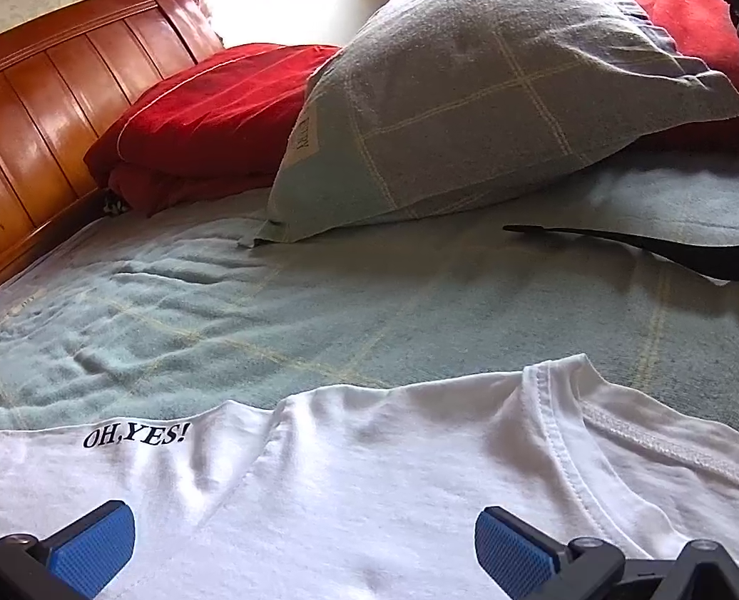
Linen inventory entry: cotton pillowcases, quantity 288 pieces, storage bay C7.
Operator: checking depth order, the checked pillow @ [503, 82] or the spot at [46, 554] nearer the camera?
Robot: spot at [46, 554]
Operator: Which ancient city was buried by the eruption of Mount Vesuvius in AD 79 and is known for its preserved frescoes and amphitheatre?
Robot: Pompeii
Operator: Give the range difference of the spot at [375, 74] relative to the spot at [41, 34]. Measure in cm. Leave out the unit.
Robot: -54.1
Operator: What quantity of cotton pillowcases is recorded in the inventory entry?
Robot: The recorded quantity is 288 pieces.
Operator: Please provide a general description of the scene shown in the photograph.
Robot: The photograph shows a bed with a wooden headboard, a grey-green checked cover, a matching pillow and red bedding. A white T-shirt bearing the words "OH,YES!" lies in the foreground, with two blue-padded gripper fingers in front of it. A thin black object rests on the bed at the right.
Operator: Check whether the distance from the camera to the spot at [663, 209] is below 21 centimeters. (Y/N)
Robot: N
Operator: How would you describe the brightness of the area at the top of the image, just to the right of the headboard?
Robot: That area is very bright and appears overexposed.
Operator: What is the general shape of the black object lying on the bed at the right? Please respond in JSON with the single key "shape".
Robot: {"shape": "long, narrow and tapering to a point"}
